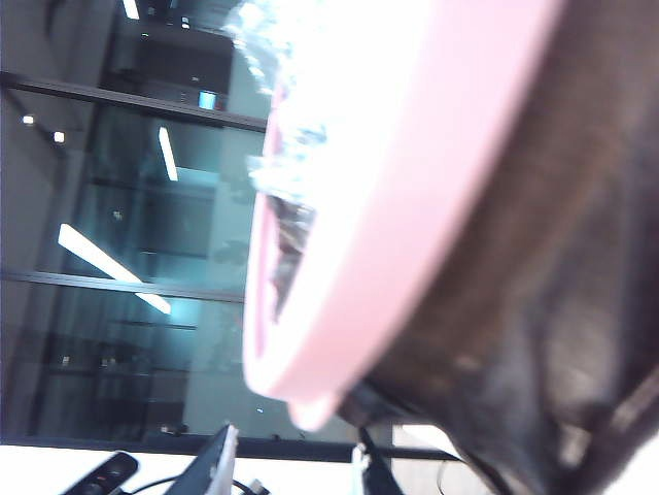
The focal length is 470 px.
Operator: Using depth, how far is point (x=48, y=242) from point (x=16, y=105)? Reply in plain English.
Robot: In the real scene, point (x=48, y=242) and point (x=16, y=105) are separated by 866 mm, point to point.
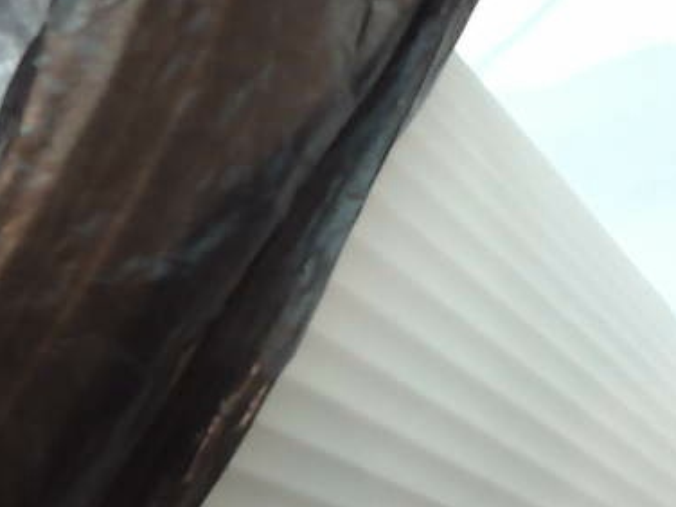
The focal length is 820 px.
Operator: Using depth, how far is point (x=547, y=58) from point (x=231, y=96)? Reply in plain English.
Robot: In the real scene, point (x=547, y=58) and point (x=231, y=96) are separated by 347 mm, point to point.
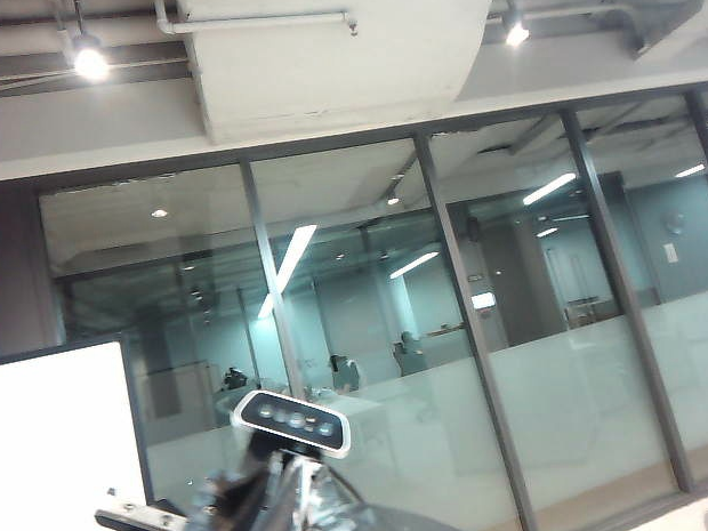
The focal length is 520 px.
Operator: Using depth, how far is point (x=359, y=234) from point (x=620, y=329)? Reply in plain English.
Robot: In the real scene, point (x=359, y=234) and point (x=620, y=329) are separated by 1794 mm, point to point.
